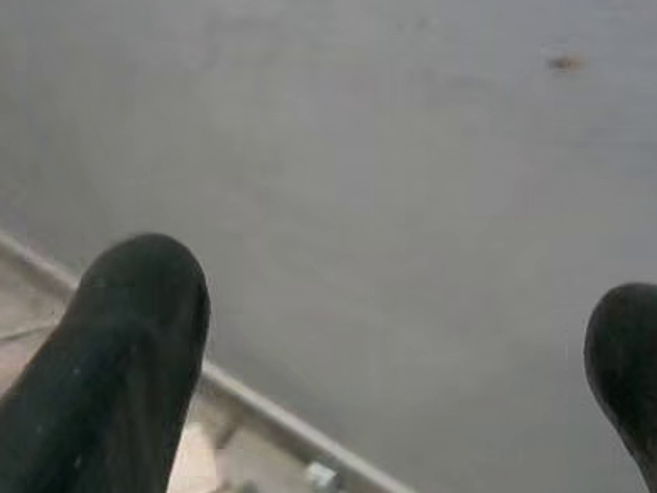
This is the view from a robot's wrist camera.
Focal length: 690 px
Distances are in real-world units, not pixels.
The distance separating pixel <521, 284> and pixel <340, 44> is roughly 215 millimeters.
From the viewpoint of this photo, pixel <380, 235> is 559 millimeters away.
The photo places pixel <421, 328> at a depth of 596 millimeters.
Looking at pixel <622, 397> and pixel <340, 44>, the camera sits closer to pixel <622, 397>.
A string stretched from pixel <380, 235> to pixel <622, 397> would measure 467 millimeters.
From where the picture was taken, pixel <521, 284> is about 496 millimeters away.
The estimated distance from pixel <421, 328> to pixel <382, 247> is 85 millimeters.
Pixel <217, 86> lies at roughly 583 millimeters from the camera.
